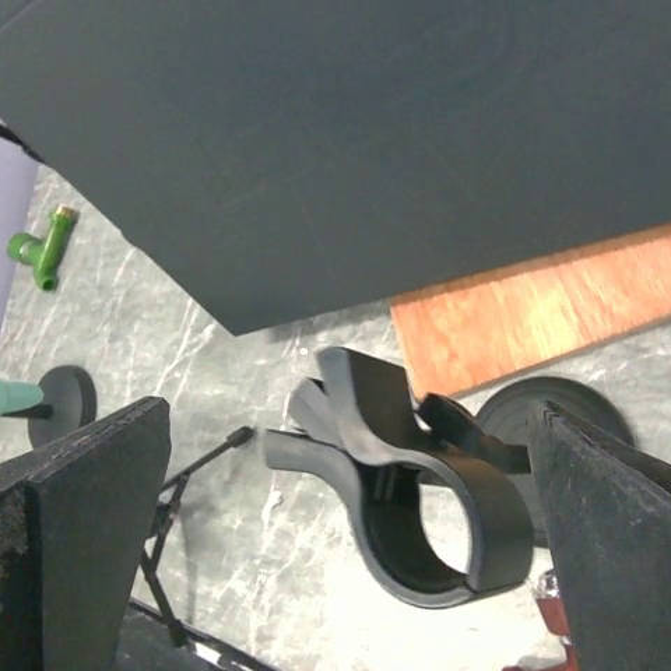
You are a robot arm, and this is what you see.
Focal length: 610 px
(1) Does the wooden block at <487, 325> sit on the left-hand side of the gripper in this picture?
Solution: No.
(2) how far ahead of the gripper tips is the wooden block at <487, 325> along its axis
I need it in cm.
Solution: Roughly 19.7 cm.
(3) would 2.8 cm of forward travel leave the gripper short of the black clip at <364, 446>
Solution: No.
